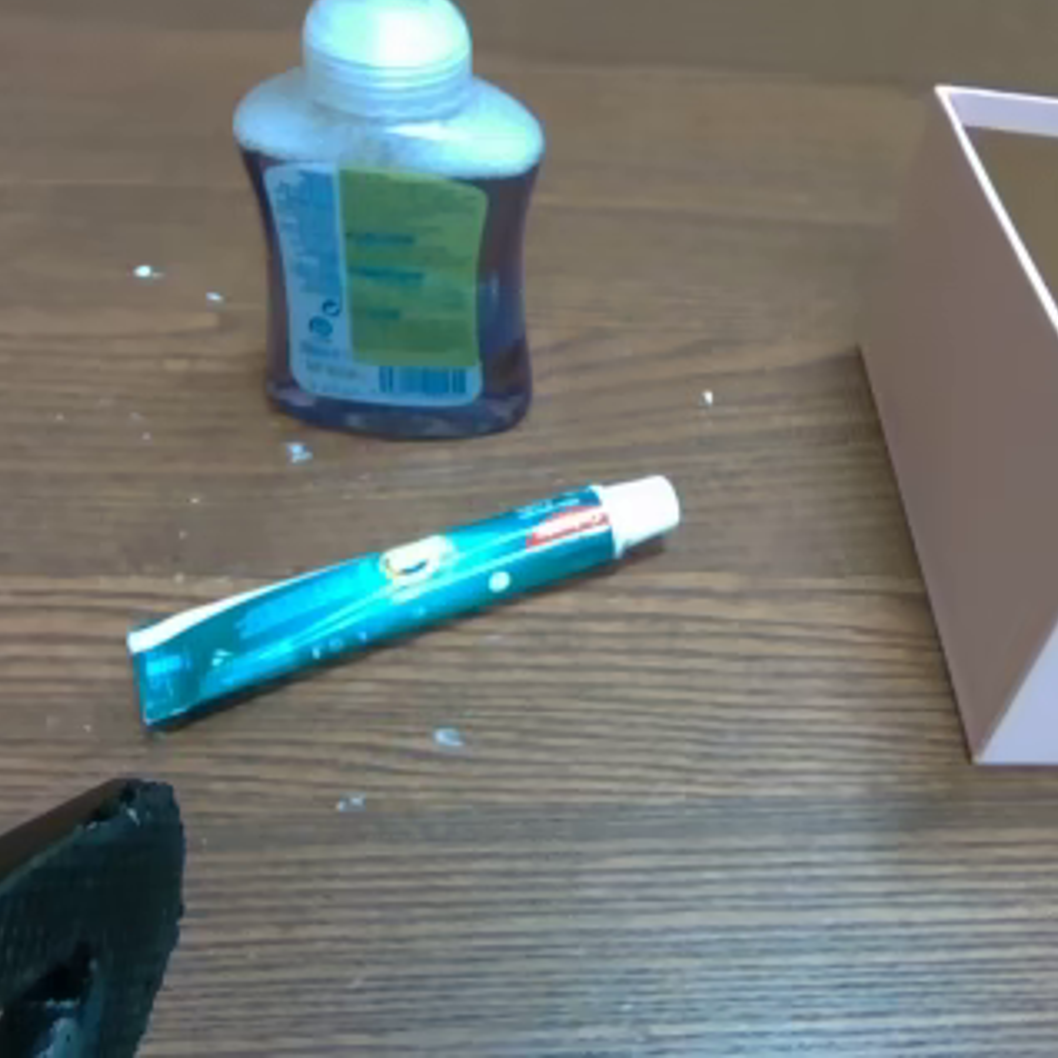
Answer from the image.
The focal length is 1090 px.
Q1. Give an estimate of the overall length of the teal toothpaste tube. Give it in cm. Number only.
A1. 14.6

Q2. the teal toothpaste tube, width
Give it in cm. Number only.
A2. 2.2

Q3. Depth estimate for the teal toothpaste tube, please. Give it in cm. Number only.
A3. 26.8

